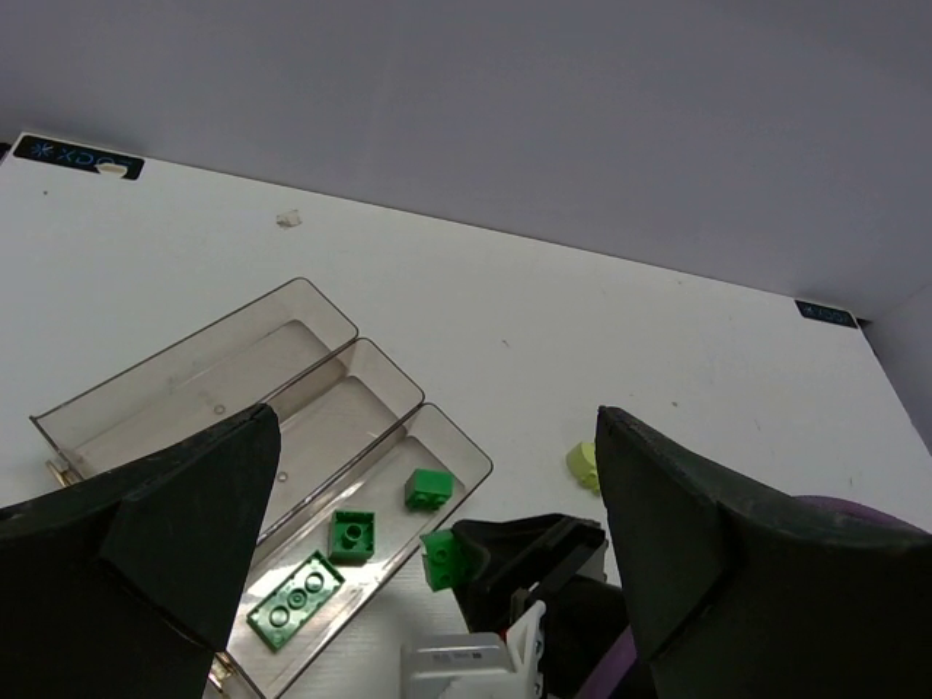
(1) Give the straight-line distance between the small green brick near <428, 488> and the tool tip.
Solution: 31.8 cm
